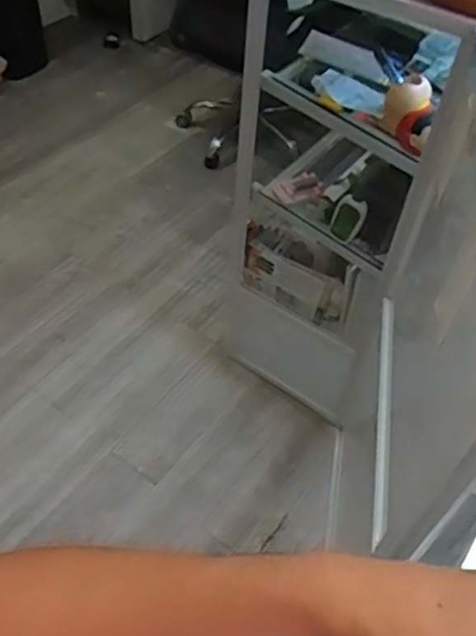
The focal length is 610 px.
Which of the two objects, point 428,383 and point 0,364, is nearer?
point 428,383

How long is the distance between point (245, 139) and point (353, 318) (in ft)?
1.607

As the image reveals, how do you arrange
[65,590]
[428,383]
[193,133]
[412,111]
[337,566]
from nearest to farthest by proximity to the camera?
[337,566] → [65,590] → [412,111] → [428,383] → [193,133]

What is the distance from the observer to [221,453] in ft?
5.467

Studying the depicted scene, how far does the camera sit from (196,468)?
1.644 metres

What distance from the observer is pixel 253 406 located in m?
1.771

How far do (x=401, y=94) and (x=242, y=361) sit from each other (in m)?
0.948

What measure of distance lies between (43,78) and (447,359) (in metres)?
2.138

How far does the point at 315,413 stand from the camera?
1695mm

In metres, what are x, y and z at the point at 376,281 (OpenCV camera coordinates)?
(0.288, -0.076, 1.291)

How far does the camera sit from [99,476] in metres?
1.576

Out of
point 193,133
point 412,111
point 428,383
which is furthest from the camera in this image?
point 193,133

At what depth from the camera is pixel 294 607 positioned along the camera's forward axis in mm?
289

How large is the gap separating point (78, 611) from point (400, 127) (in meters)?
0.957

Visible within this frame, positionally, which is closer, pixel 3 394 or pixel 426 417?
pixel 426 417

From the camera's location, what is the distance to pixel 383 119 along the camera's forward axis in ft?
3.537

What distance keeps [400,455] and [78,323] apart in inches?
39.73

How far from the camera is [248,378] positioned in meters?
1.799

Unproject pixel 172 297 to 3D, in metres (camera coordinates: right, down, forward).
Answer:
(-0.214, -0.066, 1.988)

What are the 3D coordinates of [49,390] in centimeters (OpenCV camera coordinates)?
(-53.2, 20.3, 169.1)

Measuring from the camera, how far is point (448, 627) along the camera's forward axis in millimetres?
259

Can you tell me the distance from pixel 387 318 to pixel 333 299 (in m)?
0.267

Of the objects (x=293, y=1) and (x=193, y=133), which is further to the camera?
(x=193, y=133)
